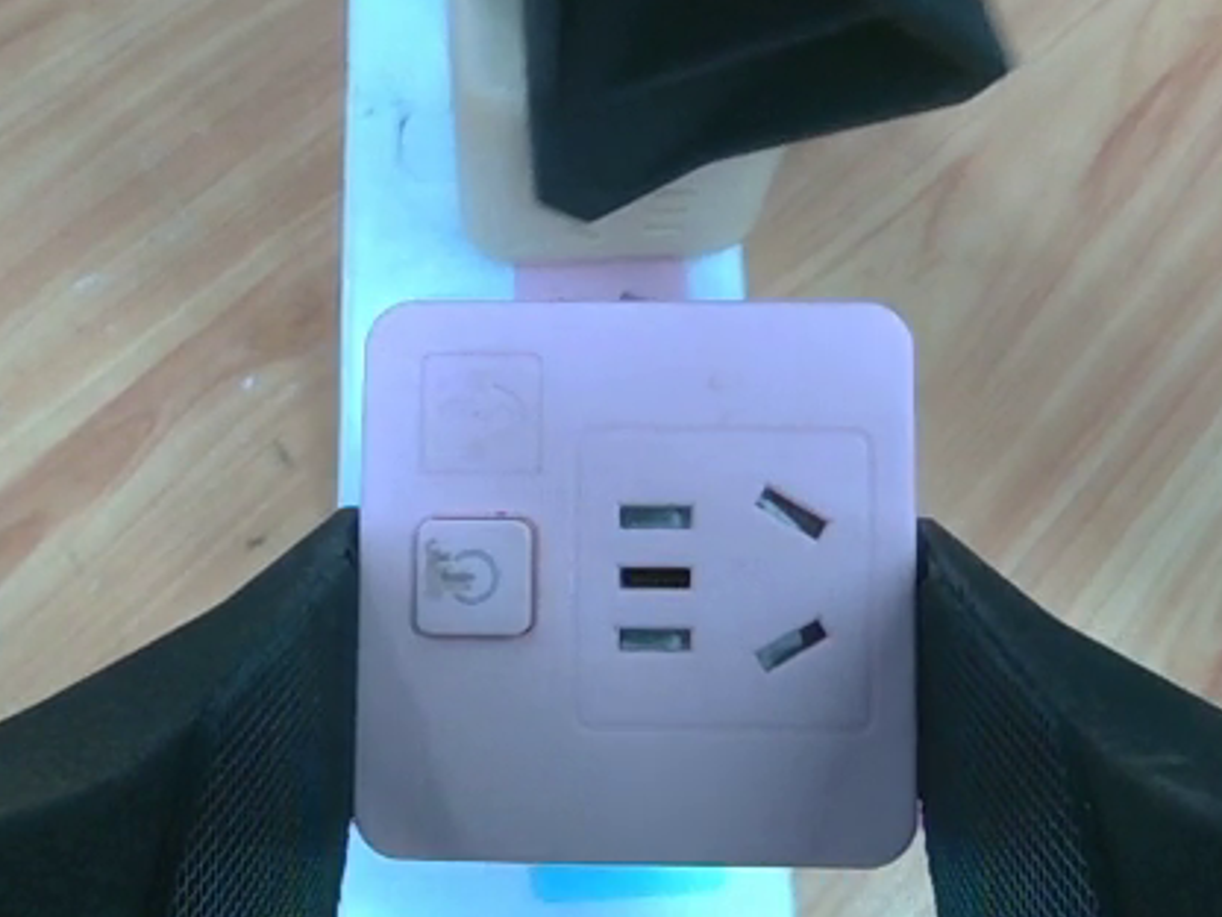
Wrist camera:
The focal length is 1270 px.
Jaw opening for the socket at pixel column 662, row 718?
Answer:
About 56 millimetres.
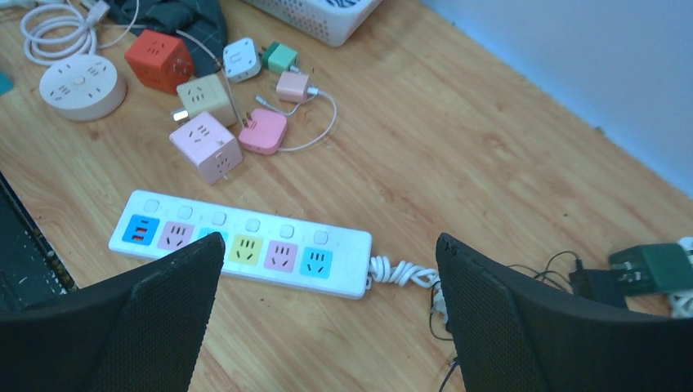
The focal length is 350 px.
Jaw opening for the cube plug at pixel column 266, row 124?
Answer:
About 57 millimetres.
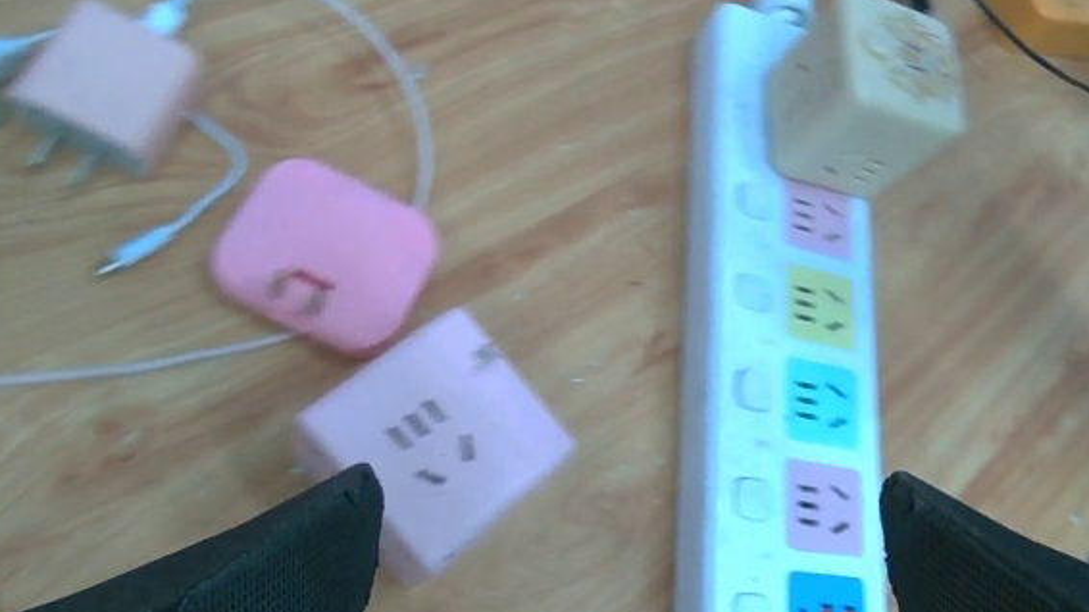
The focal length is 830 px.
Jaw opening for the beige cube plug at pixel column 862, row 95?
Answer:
About 85 millimetres.
